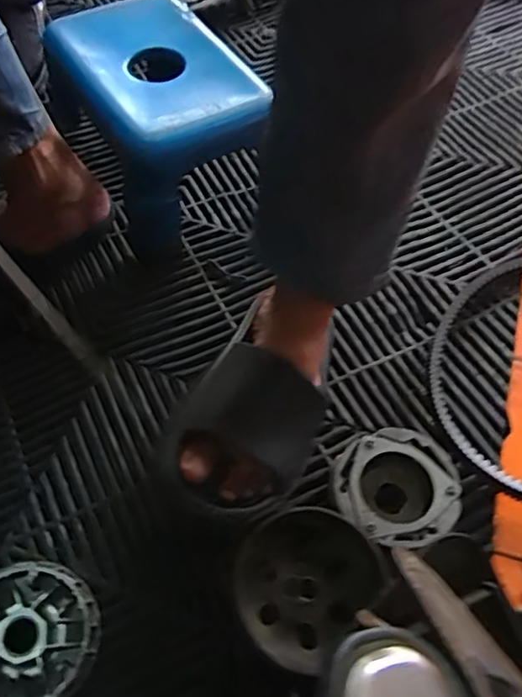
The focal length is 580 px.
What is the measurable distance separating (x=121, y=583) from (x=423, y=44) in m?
0.431

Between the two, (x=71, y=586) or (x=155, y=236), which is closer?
(x=71, y=586)

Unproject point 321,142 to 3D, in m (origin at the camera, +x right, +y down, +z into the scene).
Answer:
(0.040, -0.136, 0.394)

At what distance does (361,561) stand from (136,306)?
34.4cm

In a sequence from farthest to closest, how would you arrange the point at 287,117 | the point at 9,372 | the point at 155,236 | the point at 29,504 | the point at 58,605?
the point at 155,236
the point at 9,372
the point at 29,504
the point at 58,605
the point at 287,117

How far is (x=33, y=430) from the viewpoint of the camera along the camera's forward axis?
537 millimetres

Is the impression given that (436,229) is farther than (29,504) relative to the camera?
Yes

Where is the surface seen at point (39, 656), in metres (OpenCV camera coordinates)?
(-0.163, 0.226, 0.409)

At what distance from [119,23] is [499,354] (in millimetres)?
532

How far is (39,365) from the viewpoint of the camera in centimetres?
58.4

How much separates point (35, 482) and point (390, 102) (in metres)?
0.409

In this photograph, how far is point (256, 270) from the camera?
635 millimetres

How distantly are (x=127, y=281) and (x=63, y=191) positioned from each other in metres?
0.115

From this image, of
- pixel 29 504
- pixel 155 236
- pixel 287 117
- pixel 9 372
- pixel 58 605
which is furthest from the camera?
pixel 155 236

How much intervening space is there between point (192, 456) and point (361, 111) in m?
0.264

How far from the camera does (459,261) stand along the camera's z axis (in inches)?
26.15

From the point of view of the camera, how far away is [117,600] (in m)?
0.458

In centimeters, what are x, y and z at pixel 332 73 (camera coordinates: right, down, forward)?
(4.2, -16.4, 35.7)

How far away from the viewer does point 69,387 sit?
1.845ft

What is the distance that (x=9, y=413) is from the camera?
1.796ft

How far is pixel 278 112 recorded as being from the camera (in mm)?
402

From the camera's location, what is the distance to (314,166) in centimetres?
40.9

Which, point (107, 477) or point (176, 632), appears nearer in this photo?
point (176, 632)
